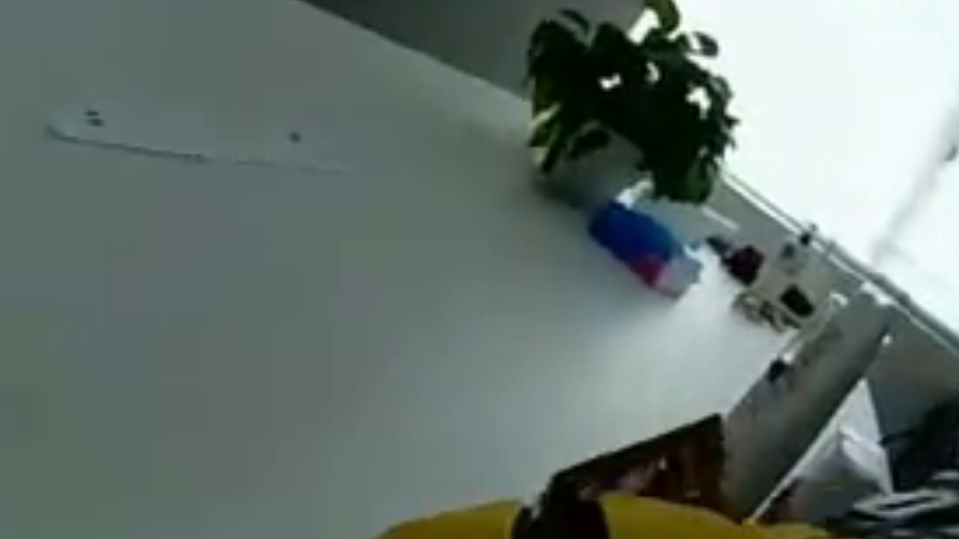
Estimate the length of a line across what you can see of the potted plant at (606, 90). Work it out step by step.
Actual size ≈ 32.6 cm
Edges: (531, 95), (726, 84)
Size in pixels = √((726 - 531)² + (95 - 84)²) = 195 px
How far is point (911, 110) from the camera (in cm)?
238.3
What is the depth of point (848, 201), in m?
2.427
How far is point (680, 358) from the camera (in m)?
0.728
